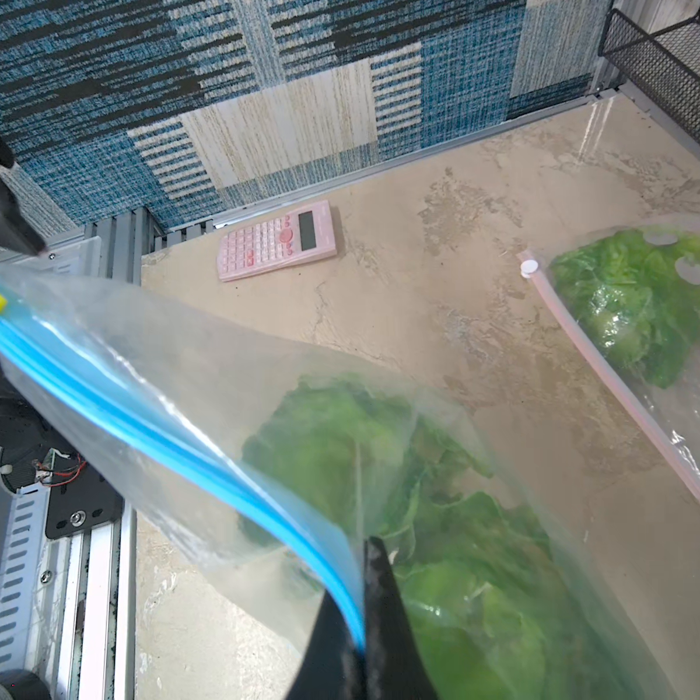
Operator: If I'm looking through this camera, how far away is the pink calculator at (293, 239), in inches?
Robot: Approximately 19.5 in
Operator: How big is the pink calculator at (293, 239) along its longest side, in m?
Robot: Approximately 0.152 m
